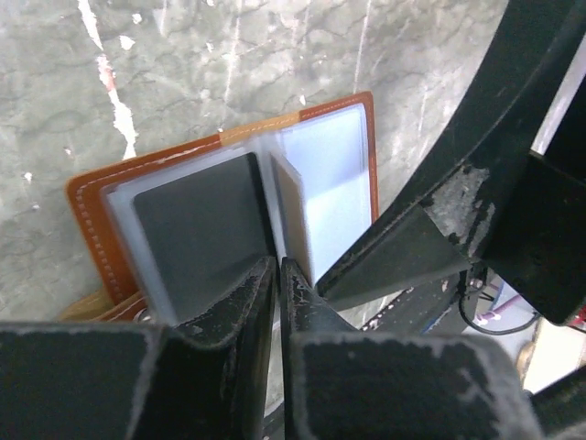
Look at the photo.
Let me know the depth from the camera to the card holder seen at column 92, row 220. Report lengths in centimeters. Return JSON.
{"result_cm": 12.1}
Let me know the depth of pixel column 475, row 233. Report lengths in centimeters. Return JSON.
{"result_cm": 13.7}
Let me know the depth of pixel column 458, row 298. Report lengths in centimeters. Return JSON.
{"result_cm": 36.9}
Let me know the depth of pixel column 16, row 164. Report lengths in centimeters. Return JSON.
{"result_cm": 10.5}
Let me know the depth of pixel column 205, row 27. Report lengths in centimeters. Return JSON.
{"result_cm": 13.2}
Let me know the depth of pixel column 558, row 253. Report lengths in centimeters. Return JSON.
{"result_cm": 12.2}
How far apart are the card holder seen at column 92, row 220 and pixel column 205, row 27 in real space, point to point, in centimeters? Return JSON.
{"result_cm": 8.1}
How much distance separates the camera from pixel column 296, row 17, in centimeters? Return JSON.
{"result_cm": 15.8}
